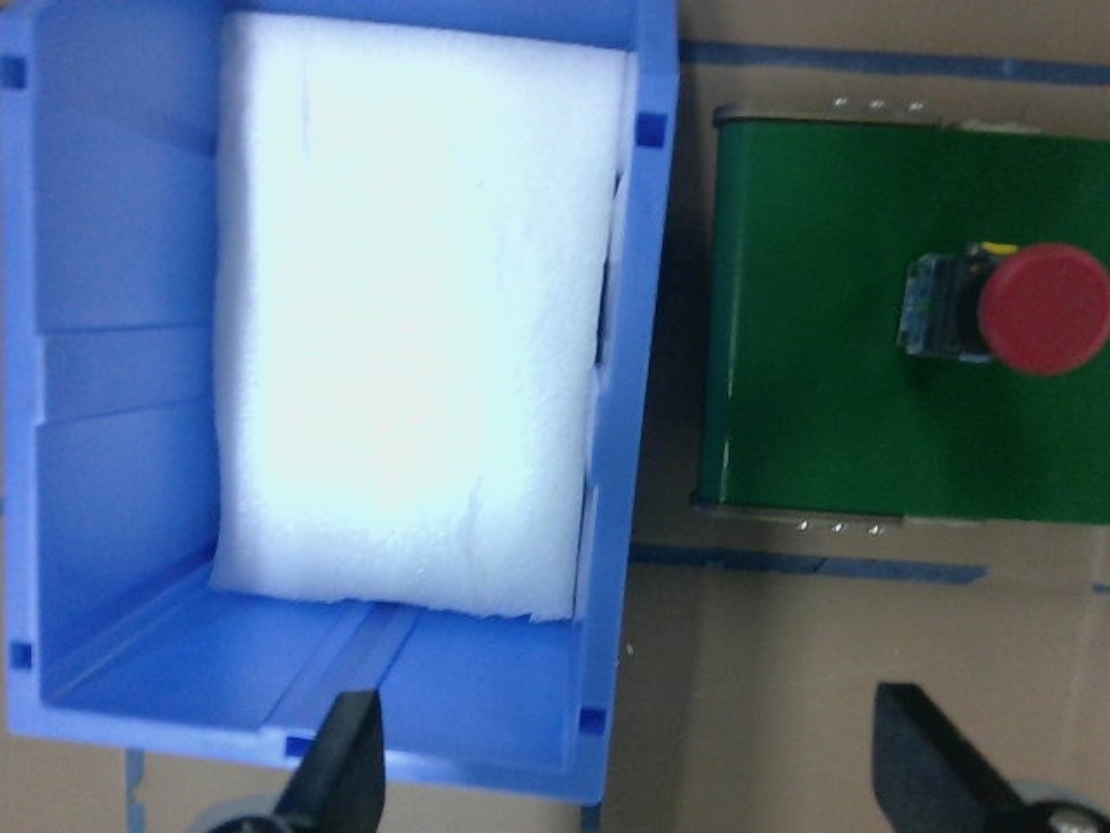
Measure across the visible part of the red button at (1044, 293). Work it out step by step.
Physical size ≈ 3.6 cm
Edges: (1044, 245), (1044, 373)
Size in the image = 373 - 245 = 128 px
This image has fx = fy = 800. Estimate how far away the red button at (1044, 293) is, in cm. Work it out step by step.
Depth = focal length × physical size / size in the image = 800 × 3.6 / 128 = 22.5 cm
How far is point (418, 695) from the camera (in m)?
0.304
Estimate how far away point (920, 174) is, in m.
0.293
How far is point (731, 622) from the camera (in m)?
0.396
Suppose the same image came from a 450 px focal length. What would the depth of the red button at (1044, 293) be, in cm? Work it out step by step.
Depth = focal length × physical size / size in the image = 450 × 3.6 / 128 = 12.7 cm
